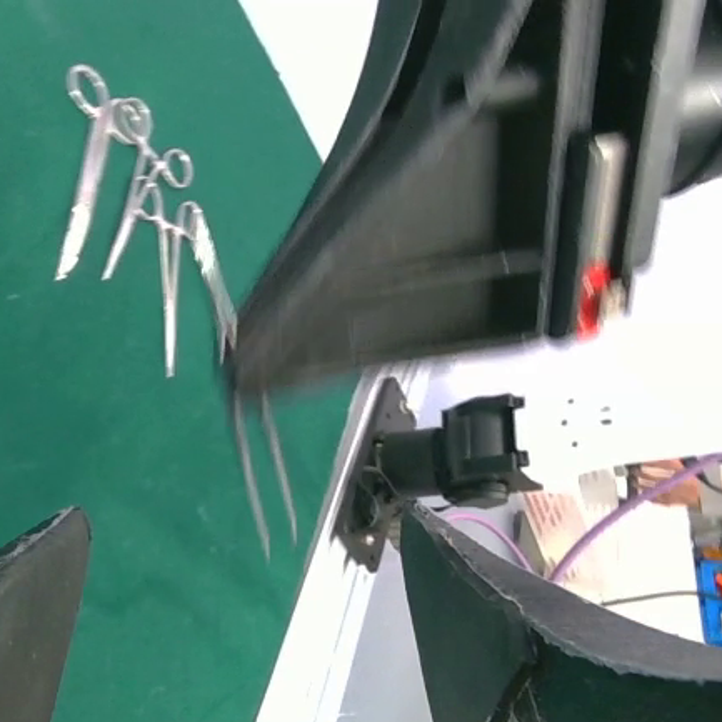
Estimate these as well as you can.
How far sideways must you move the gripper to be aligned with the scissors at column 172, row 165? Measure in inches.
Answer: 2.4 in left.
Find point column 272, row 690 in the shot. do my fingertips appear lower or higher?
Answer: Higher.
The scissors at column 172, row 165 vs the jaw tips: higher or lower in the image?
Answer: Higher.
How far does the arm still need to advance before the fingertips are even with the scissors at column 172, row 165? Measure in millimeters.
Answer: 328 mm.
